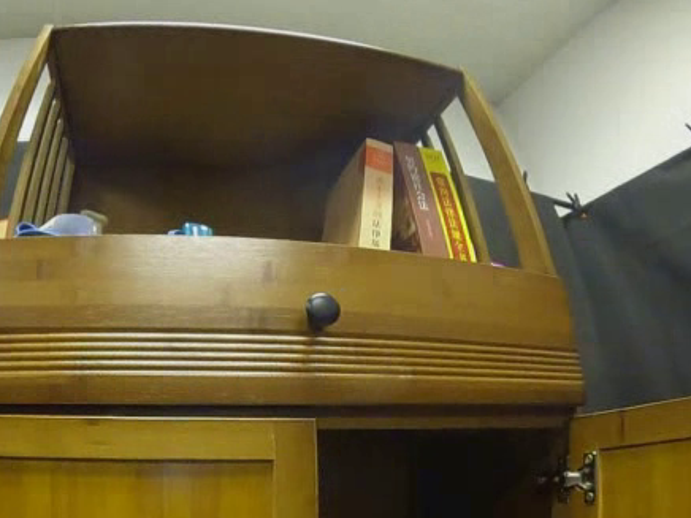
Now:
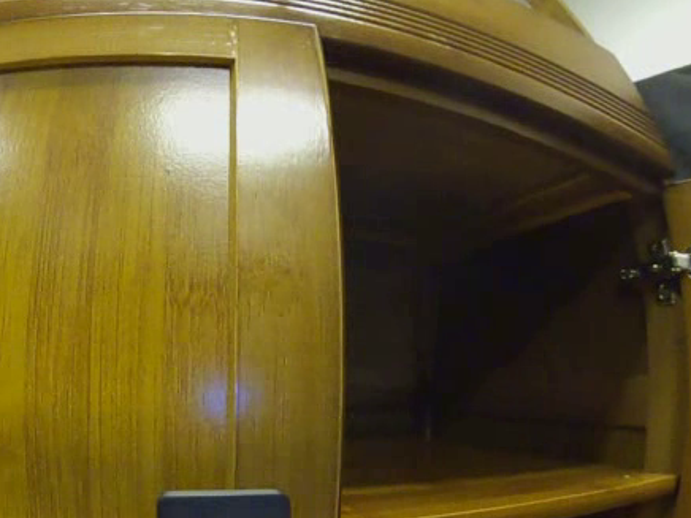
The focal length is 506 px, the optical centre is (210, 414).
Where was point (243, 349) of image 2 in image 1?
out of view
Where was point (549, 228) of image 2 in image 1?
[497, 434]
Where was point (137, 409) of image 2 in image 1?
out of view
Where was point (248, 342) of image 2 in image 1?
out of view
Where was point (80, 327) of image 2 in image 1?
out of view
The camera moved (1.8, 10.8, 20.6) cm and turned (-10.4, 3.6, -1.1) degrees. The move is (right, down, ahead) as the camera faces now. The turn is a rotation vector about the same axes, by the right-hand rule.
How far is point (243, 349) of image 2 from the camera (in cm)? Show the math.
Match in image 1: out of view, so can't triangulate
Depth by eye ≈ 15.8 cm
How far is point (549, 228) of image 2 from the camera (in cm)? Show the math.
Match in image 1: (497, 434)
Lens distortion: too large to triangulate
Depth by eye ≈ 31.8 cm
